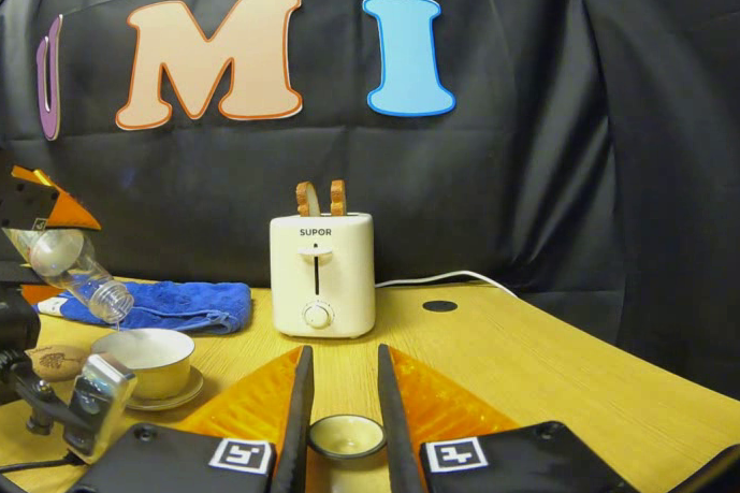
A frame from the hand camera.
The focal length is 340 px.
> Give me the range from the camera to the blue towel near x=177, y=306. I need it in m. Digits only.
0.412
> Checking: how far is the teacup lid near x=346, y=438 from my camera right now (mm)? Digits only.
90
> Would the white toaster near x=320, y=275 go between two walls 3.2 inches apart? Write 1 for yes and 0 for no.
0
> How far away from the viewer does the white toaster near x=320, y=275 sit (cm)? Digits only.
37.8
